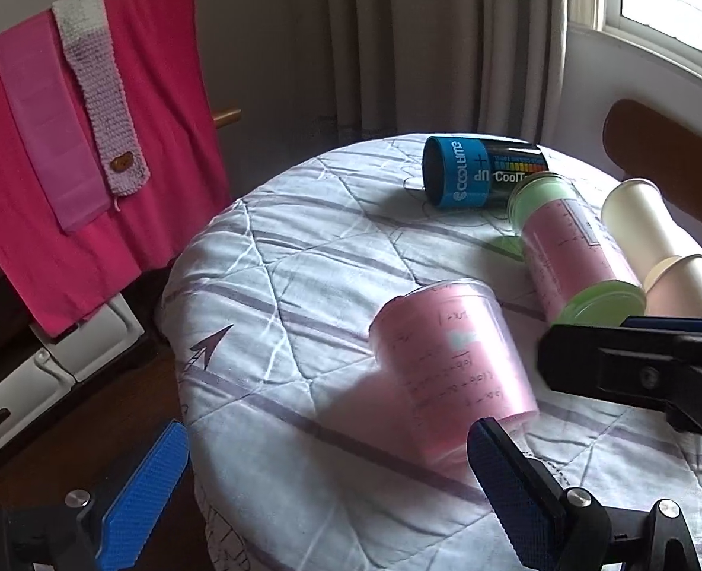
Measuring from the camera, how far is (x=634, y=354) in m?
0.07

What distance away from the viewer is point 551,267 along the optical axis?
7.85 inches

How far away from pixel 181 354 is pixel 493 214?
283mm

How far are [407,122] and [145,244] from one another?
85.1 cm

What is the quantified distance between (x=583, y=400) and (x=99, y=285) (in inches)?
40.33

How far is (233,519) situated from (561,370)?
15.5cm

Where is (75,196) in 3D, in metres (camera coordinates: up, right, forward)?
(0.234, -0.654, 0.677)

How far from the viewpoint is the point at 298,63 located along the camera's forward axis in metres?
1.23

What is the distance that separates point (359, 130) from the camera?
1.21 meters

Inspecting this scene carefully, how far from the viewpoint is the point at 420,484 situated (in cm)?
14.8

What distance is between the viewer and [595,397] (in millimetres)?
77

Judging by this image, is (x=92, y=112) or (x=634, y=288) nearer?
(x=634, y=288)

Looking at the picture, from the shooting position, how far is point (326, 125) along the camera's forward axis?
1.31 m

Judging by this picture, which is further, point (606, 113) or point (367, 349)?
point (606, 113)

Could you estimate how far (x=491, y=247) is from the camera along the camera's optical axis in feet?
0.91

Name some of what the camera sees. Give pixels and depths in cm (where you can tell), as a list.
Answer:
- quilted cloth [334,522]: 13.7 cm
- knitted band [102,89]
- bright pink towel [167,106]: 76.8 cm
- pink cup [455,371]: 14.0 cm

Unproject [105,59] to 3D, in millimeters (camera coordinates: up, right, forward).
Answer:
(551, -552, 589)

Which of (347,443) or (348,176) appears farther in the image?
(348,176)
